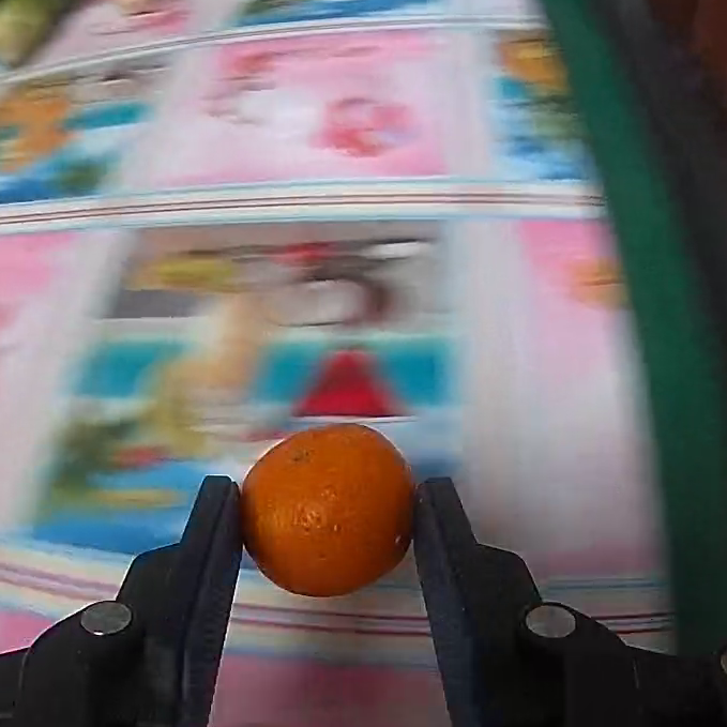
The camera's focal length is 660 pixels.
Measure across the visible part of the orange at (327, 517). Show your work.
Real span ≈ 3.2 cm
Endpoints: (327, 425), (327, 595)
Span in the image = 595 − 425 = 170 px
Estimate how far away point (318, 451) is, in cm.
11.7
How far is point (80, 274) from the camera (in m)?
0.236
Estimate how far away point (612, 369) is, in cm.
17.7
